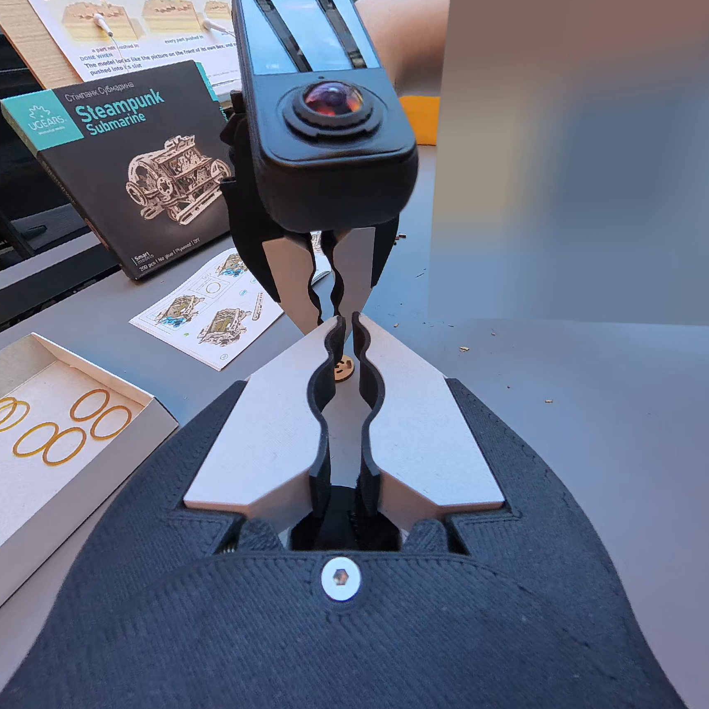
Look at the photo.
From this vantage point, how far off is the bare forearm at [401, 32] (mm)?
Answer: 182 millimetres.
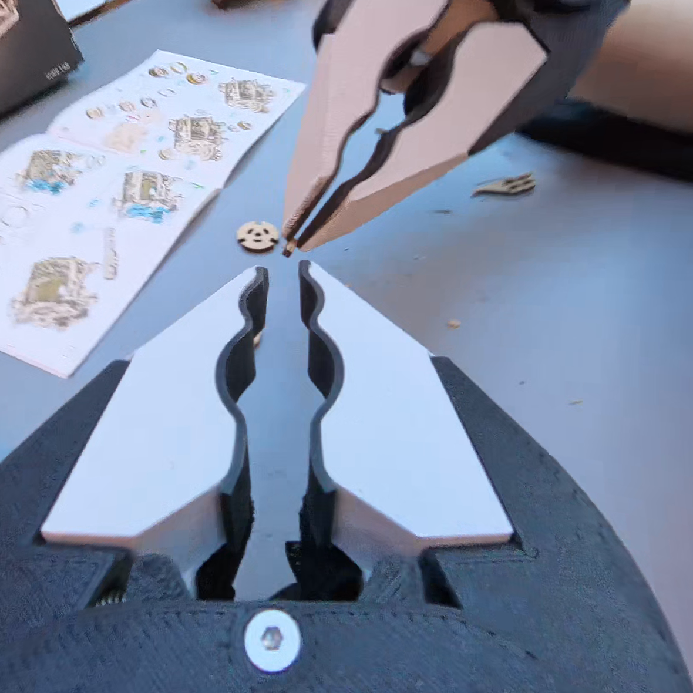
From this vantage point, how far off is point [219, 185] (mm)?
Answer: 290 millimetres.
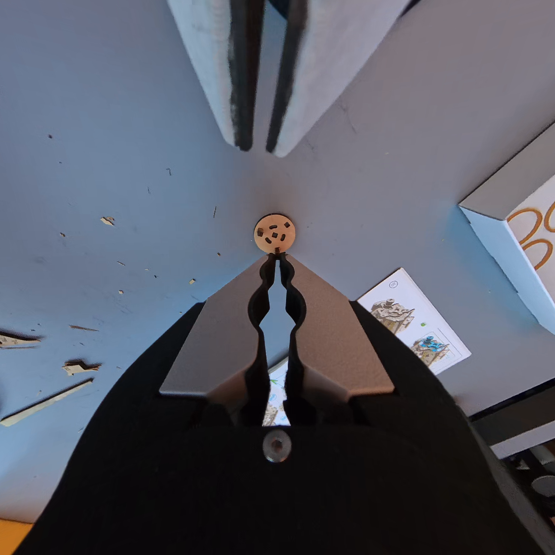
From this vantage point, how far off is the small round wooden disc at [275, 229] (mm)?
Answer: 149 millimetres.
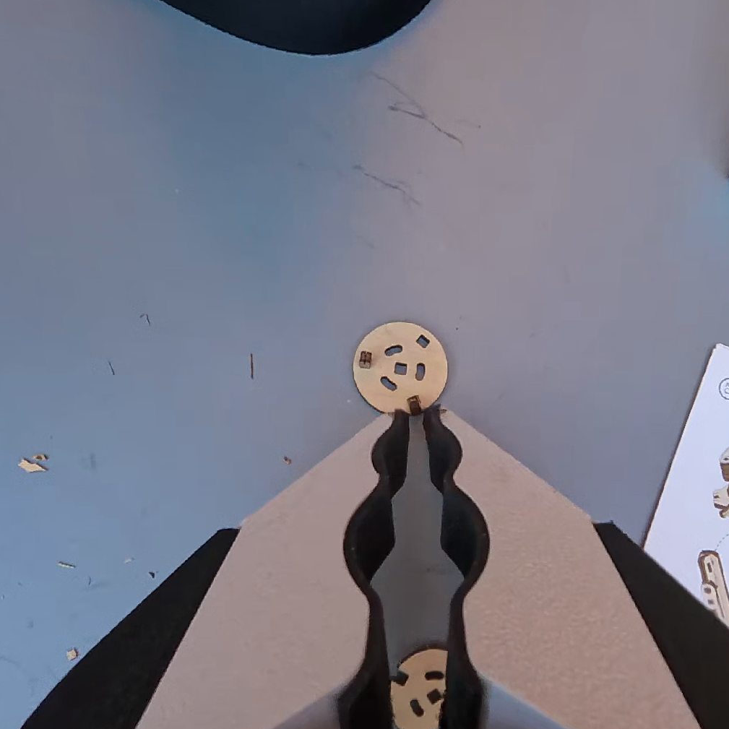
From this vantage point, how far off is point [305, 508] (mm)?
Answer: 99 millimetres.
